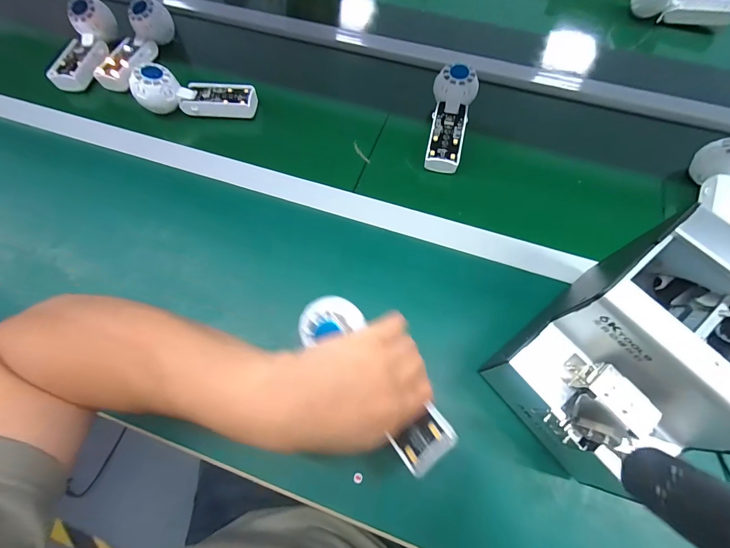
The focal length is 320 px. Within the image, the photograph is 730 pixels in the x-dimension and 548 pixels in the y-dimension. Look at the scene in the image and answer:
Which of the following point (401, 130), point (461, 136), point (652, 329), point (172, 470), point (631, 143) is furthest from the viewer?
point (172, 470)

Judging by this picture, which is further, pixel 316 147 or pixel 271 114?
pixel 316 147

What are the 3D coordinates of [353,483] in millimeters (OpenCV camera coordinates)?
(-10, 195, 299)

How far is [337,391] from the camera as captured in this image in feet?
0.691

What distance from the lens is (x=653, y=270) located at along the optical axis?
0.873 feet

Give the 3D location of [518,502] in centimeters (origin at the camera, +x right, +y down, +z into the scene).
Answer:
(14.2, 21.2, 29.8)

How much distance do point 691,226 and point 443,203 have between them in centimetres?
25.2

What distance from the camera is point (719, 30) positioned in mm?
580

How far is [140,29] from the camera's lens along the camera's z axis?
54.2 centimetres

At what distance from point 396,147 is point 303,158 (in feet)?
0.586

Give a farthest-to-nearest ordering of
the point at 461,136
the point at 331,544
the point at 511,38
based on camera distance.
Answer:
the point at 511,38 → the point at 461,136 → the point at 331,544

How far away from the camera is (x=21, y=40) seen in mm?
811

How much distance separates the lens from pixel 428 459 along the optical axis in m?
0.256

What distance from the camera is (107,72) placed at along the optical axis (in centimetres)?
53.3

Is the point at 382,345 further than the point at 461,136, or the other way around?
the point at 461,136

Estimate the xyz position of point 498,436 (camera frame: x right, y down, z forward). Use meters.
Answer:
(0.132, 0.161, 0.317)

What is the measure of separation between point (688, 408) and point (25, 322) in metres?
0.470

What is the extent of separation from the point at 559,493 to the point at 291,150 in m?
0.572

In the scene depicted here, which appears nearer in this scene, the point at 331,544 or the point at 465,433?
the point at 465,433

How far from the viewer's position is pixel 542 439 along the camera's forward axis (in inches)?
11.91

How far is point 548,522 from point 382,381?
216 millimetres

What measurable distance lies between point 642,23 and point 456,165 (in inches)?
21.10

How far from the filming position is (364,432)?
21.9 centimetres
